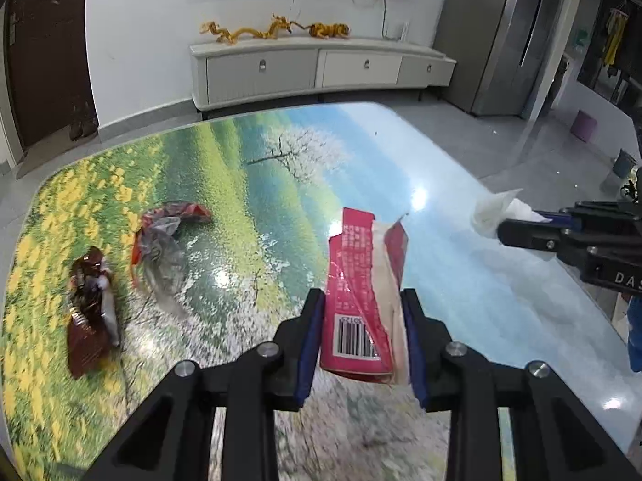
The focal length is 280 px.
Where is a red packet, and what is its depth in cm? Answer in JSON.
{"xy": [362, 338], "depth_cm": 9.7}
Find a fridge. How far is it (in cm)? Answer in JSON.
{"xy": [498, 67], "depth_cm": 168.3}
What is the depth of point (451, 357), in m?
0.07
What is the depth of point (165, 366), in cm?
12.8
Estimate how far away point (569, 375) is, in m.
0.16
